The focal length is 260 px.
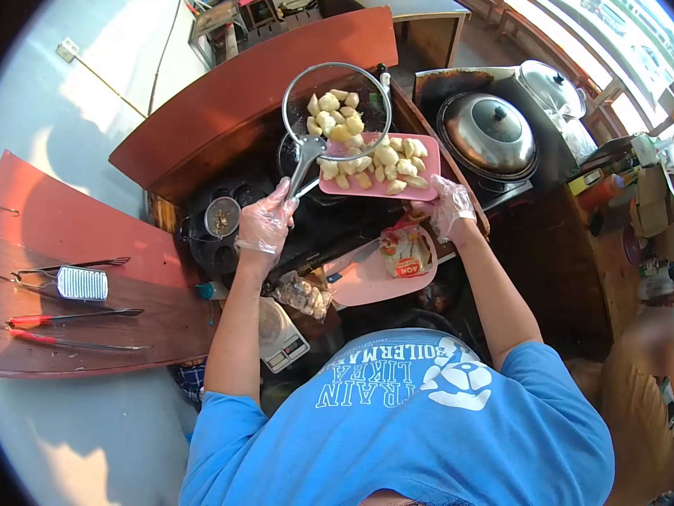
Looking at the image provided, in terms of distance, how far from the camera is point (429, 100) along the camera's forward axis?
63.7 cm

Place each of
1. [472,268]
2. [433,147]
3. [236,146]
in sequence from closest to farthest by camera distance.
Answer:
[472,268]
[433,147]
[236,146]

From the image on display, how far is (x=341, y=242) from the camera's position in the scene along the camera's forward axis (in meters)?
0.762

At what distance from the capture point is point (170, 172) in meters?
0.646

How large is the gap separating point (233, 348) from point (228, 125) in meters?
0.581

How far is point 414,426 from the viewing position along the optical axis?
0.203m

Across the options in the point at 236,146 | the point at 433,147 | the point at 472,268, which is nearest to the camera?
the point at 472,268

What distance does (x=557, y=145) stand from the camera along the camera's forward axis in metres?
0.548

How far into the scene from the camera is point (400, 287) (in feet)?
2.459

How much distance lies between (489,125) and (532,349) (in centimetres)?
57.3

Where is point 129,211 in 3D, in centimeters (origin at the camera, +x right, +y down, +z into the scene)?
(-66.6, -13.9, 62.6)

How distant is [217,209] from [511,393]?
0.790m

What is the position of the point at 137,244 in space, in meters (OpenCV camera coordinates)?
(-0.520, -0.026, 0.526)

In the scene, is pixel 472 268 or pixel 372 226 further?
pixel 372 226

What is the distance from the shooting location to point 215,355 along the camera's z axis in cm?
35.6

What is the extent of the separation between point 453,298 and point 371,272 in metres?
0.403

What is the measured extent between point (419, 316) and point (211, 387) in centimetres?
48.7

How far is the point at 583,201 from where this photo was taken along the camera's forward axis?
0.629 metres

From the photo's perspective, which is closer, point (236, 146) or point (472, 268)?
point (472, 268)

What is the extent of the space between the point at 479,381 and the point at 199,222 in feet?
2.576

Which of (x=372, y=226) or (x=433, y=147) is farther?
(x=372, y=226)

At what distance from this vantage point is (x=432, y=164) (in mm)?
466

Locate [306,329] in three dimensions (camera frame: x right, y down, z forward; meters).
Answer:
(-0.093, 0.227, 0.753)
